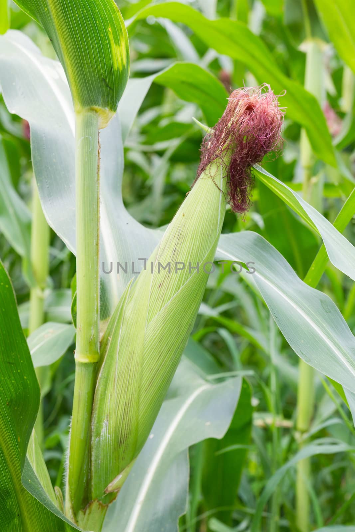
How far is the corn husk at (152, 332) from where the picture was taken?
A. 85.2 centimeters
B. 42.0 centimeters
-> B. 42.0 centimeters
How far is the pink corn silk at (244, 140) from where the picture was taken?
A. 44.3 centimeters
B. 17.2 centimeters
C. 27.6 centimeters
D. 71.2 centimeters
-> A. 44.3 centimeters
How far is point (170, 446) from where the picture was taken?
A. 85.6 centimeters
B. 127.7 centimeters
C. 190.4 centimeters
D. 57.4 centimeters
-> D. 57.4 centimeters
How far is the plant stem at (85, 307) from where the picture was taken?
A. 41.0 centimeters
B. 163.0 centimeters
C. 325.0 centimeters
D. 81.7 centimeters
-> A. 41.0 centimeters
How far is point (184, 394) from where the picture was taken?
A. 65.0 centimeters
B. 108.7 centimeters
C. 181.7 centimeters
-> A. 65.0 centimeters
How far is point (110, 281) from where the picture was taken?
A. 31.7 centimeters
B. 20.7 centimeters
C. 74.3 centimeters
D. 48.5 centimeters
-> D. 48.5 centimeters
